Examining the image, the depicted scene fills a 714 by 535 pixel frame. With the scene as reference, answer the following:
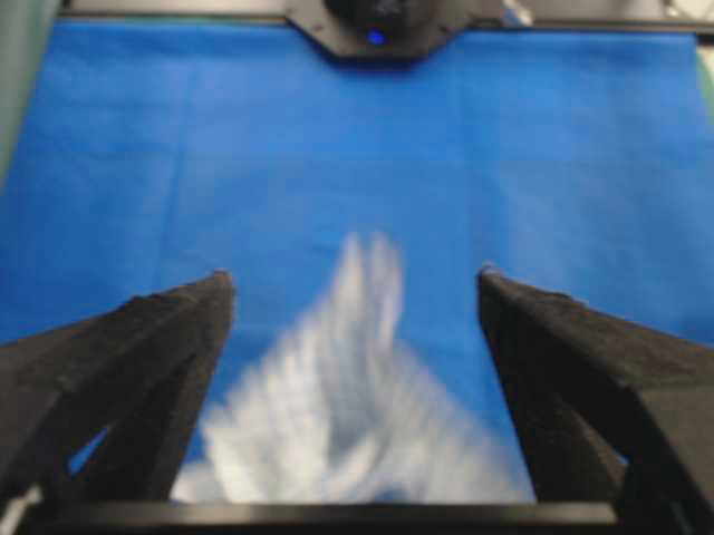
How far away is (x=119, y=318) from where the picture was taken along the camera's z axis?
0.125 metres

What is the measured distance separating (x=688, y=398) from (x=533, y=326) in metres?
0.036

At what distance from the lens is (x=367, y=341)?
57.5 cm

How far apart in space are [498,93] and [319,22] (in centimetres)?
19.7

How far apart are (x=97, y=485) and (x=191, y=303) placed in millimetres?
36

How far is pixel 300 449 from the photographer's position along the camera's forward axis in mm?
530

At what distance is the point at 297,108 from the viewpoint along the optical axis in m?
0.705

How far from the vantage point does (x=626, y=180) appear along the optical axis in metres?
0.662

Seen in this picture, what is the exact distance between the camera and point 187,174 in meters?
0.667

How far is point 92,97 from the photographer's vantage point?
71.6cm

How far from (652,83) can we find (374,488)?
1.642ft

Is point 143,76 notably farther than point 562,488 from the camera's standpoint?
Yes

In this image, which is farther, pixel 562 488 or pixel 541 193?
pixel 541 193

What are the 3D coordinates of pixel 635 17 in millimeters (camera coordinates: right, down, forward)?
(311, -263, 754)

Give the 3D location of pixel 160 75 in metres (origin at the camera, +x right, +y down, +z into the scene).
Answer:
(-0.189, -0.193, 0.728)

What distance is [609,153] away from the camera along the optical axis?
2.227 feet

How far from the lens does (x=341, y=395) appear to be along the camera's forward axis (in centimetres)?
55.1

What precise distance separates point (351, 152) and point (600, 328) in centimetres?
57.5

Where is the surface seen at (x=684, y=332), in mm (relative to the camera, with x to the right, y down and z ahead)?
(276, 57, 573)

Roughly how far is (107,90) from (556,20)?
0.473 metres

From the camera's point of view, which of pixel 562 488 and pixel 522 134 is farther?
pixel 522 134
